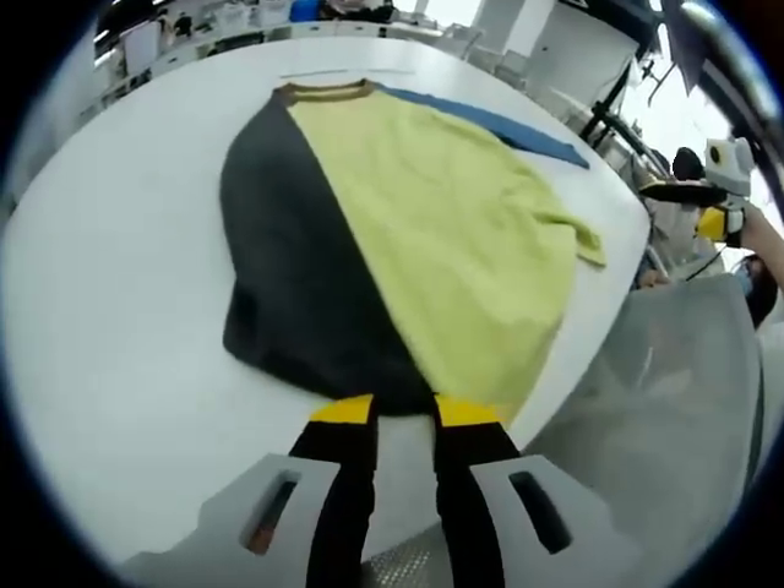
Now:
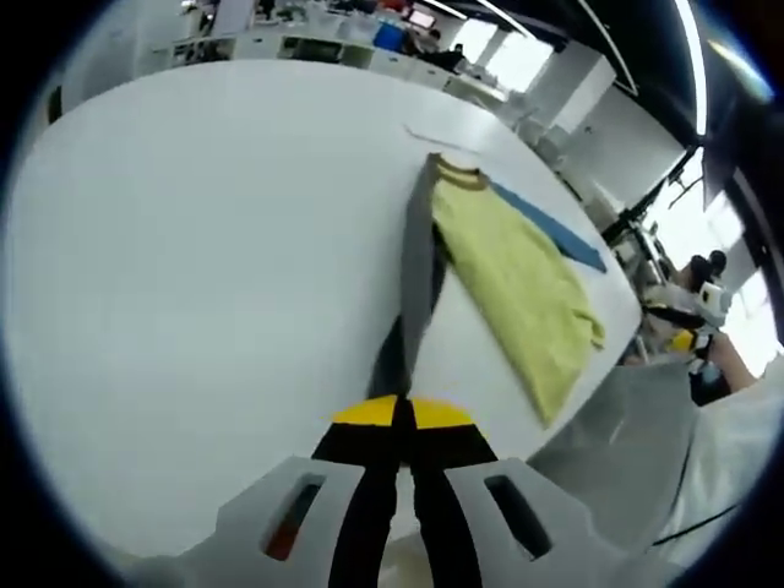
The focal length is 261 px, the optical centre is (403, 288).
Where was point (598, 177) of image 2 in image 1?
[565, 89]
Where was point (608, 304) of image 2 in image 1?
[600, 208]
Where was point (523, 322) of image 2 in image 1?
[401, 248]
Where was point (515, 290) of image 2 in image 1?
[395, 200]
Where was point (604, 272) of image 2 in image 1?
[585, 168]
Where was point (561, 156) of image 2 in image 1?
[523, 78]
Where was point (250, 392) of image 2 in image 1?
[82, 412]
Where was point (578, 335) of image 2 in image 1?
[548, 250]
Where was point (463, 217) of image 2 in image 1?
[314, 130]
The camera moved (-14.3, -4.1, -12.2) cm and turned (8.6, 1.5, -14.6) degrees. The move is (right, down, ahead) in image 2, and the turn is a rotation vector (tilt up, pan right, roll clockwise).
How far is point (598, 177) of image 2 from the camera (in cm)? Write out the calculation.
Match in image 1: (565, 89)
Lens distortion: too large to triangulate
Estimated depth ≈ 338.3 cm
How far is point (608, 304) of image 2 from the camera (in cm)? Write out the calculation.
Match in image 1: (600, 208)
Lens distortion: too large to triangulate
Estimated depth ≈ 46.6 cm
